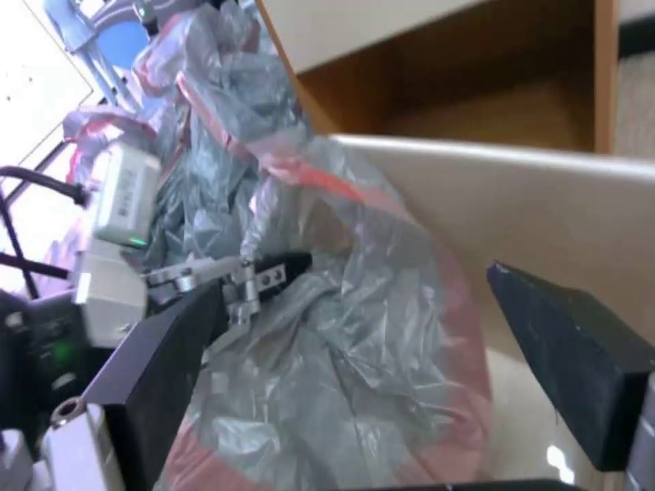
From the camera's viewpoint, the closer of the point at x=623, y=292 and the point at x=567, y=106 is the point at x=623, y=292.
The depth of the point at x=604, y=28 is 12.5 inches.
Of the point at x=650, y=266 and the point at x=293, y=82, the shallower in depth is the point at x=650, y=266.
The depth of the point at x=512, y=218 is 9.9 inches.
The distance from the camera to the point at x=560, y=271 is 10.0 inches.
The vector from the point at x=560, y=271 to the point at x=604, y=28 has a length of 8.0 inches.
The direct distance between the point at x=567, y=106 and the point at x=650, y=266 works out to 14.6 inches.
